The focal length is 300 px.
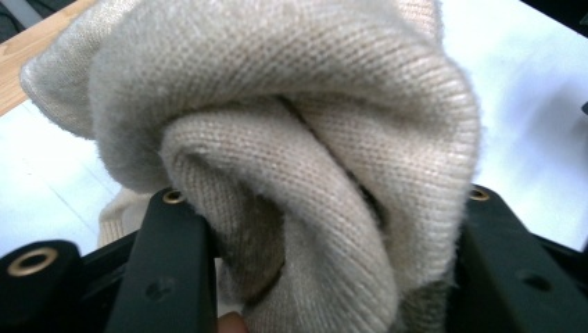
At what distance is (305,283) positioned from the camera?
0.225 ft

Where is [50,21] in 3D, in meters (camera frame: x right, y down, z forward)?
(-0.277, -0.165, 0.340)

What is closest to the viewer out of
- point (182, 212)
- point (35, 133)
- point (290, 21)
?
point (290, 21)

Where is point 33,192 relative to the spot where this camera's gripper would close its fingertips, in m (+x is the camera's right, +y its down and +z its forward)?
(-0.227, 0.026, 0.147)

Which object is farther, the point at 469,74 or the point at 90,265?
the point at 469,74

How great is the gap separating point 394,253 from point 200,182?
1.76 inches

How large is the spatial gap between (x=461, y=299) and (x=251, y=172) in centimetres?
5.2

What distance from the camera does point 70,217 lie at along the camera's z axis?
0.250 metres

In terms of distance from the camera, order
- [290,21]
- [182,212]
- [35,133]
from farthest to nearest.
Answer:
[35,133]
[182,212]
[290,21]

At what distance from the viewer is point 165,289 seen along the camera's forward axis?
5.2cm

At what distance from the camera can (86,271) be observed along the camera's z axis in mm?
65

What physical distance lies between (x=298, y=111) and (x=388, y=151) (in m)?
0.020

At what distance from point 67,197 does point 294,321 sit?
267 millimetres

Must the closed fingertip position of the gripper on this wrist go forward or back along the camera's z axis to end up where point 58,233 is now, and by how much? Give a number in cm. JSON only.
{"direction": "forward", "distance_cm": 13.8}

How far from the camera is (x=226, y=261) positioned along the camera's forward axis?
0.075 meters

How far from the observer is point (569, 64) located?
34.8 cm

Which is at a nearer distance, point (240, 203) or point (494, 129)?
point (240, 203)

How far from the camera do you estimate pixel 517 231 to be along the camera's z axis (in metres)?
0.064

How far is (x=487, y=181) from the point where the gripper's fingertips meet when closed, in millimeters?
257

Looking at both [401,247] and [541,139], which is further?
[541,139]

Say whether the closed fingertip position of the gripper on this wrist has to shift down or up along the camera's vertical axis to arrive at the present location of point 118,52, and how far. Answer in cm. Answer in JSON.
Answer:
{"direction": "up", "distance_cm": 1.8}

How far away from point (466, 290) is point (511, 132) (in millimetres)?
318

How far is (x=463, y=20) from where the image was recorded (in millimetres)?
361

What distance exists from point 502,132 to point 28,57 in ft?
1.663

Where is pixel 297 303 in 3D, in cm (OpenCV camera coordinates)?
(0.1, 3.2, 7.2)

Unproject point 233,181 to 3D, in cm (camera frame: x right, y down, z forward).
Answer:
(-1.3, 0.3, 6.6)

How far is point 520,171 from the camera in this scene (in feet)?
0.966
